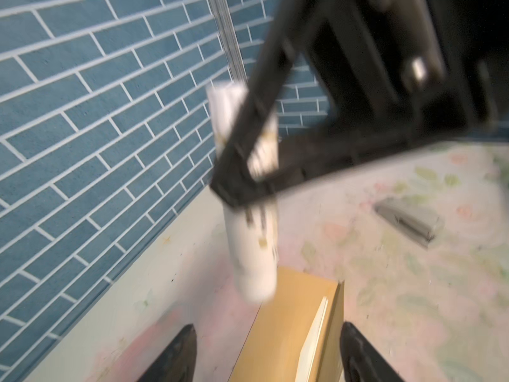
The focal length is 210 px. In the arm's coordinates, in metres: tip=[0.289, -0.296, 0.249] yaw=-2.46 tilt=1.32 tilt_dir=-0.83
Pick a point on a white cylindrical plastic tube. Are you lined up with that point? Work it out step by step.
White cylindrical plastic tube: at (253, 251)
Spot straight below the gripper: below the picture
Error right in the picture ≈ 0.001 m
Error up in the picture ≈ 0.022 m
Picture right, in the arm's axes = (cos(yaw), sin(yaw)) = (cos(-2.46), sin(-2.46)) = (-0.777, -0.630)
Picture up, in the arm's axes = (-sin(yaw), cos(yaw)) = (0.630, -0.777)
Move = error right × picture right + error up × picture up = 0.001 × (-0.777, -0.630) + 0.022 × (0.630, -0.777) = (0.013, -0.018) m
Goal = tip + move = (0.289, -0.296) + (0.013, -0.018) = (0.302, -0.314) m
Distance to move = √(0.013² + (-0.018)²) = 0.022 m
Lined up (within 0.02 m)? 0.022 ≥ 0.02, so no
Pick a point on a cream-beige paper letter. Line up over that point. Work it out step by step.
Cream-beige paper letter: at (312, 333)
Spot straight below the gripper: below the picture
Error right in the picture ≈ 0.014 m
Error up in the picture ≈ 0.083 m
Picture right, in the arm's axes = (cos(yaw), sin(yaw)) = (cos(-2.46), sin(-2.46)) = (-0.777, -0.630)
Picture up, in the arm's axes = (-sin(yaw), cos(yaw)) = (0.630, -0.777)
Move = error right × picture right + error up × picture up = 0.014 × (-0.777, -0.630) + 0.083 × (0.630, -0.777) = (0.041, -0.073) m
Goal = tip + move = (0.289, -0.296) + (0.041, -0.073) = (0.330, -0.369) m
Distance to move = √(0.041² + (-0.073)²) = 0.084 m
Already lined up (within 0.02 m)? 0.084 ≥ 0.02, so no
